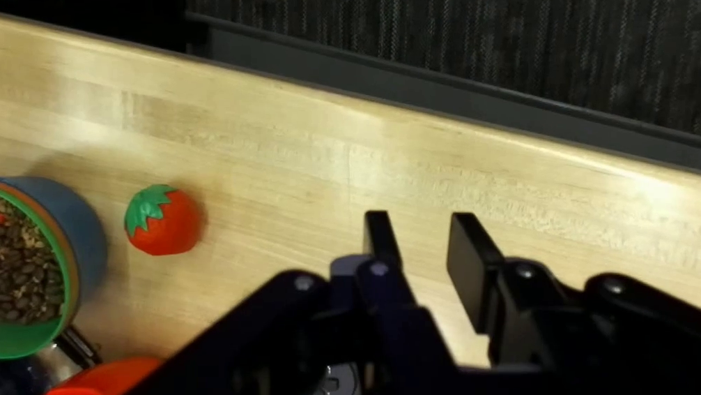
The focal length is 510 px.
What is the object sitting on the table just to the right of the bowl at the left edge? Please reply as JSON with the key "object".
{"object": "toy tomato"}
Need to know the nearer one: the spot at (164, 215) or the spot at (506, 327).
That's the spot at (506, 327).
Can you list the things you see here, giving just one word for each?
Tomato, table, gripper, bowl, beans
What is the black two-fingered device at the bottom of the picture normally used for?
Grasping and picking up objects
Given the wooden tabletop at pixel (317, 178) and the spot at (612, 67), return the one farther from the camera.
That would be the spot at (612, 67).
